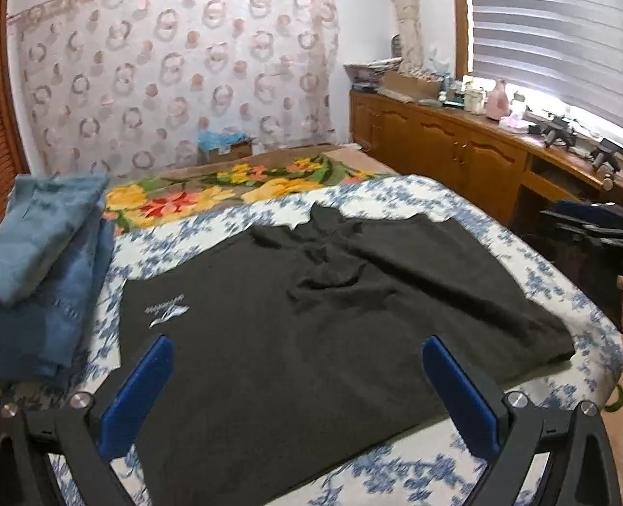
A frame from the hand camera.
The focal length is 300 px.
- how much deeper in the frame is the spot at pixel x=244, y=133 than the black pants seen at x=302, y=339
- 1.689 m
- how much deeper in the frame is the spot at pixel x=213, y=133 than the spot at pixel x=53, y=290
- 1.687 m
- how much deeper in the frame is the spot at pixel x=330, y=18 than the spot at pixel x=114, y=26
- 0.514 m
